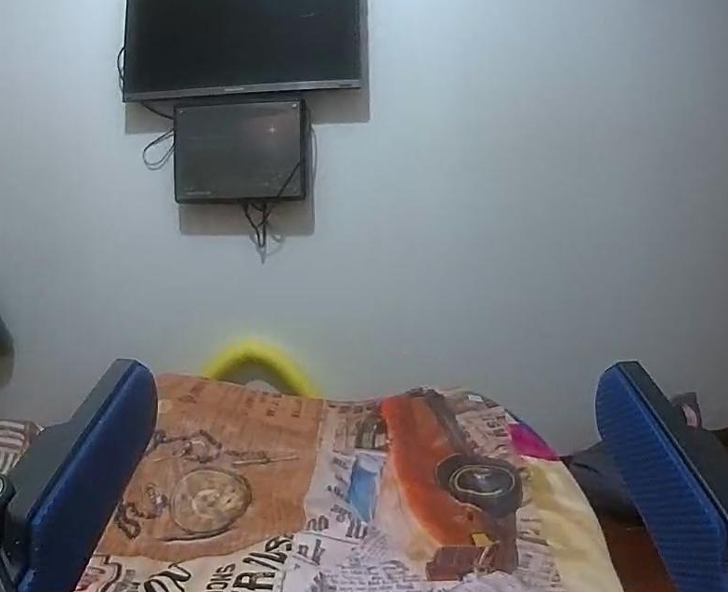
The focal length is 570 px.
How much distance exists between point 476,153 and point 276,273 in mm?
691

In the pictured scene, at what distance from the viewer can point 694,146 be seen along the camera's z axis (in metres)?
1.619

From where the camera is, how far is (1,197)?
1646mm

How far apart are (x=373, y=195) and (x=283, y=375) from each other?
605 mm

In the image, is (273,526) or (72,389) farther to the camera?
(72,389)

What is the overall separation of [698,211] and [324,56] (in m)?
1.304

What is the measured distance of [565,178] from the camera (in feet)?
5.383

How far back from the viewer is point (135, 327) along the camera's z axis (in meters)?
1.726

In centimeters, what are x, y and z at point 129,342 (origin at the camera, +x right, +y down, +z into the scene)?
(-74.8, 16.5, 173.5)

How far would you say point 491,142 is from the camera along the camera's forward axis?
5.318 ft

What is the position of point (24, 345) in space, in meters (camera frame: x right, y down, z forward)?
(-1.167, 0.206, 1.736)

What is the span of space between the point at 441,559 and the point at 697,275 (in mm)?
1465

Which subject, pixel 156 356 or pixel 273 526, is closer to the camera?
pixel 273 526

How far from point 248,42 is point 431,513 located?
131.6cm

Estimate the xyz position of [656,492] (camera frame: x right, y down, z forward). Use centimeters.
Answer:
(6.9, 4.9, 11.8)

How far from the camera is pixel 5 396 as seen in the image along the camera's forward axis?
177.3cm

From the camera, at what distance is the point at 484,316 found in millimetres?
1721

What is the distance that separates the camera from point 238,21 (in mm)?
1486

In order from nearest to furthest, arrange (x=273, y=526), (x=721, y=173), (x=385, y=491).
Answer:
(x=273, y=526) → (x=385, y=491) → (x=721, y=173)

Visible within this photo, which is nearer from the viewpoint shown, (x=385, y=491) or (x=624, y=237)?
(x=385, y=491)

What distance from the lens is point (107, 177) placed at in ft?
5.381

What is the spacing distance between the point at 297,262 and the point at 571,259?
0.835m

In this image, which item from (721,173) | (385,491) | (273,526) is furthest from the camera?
(721,173)
